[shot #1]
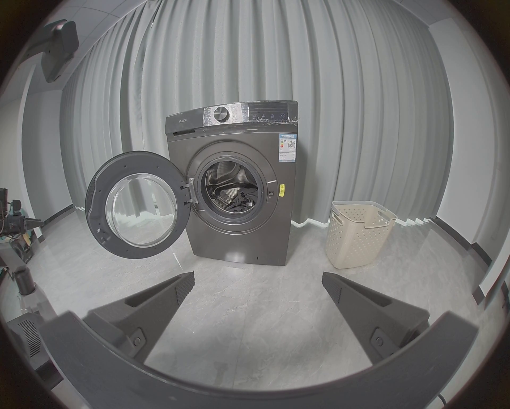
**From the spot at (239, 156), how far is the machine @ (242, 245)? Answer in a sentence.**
The distance from the spot at (239, 156) to the machine @ (242, 245) is 46.8 centimetres.

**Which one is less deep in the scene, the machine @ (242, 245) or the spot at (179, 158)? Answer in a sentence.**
From the camera's viewpoint, the closer of the machine @ (242, 245) and the spot at (179, 158) is the spot at (179, 158).

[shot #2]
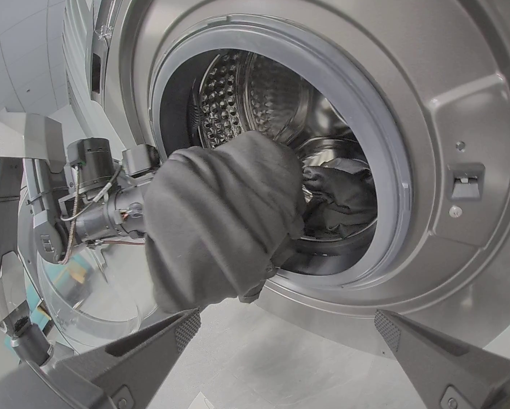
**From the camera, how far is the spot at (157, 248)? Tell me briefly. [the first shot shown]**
The spot at (157, 248) sits 54.0 centimetres from the camera.

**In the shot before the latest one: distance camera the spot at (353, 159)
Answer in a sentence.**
The range from the camera to the spot at (353, 159) is 93.9 centimetres.

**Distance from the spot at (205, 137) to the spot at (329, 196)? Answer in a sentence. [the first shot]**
The actual distance between the spot at (329, 196) and the spot at (205, 137) is close to 102.3 centimetres.

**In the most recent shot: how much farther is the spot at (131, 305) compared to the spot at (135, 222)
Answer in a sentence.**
Seen from the camera, the spot at (131, 305) lies further off than the spot at (135, 222) by about 18.0 centimetres.

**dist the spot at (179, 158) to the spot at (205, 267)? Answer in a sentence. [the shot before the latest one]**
The distance separating the spot at (179, 158) and the spot at (205, 267) is roughly 64.6 centimetres.

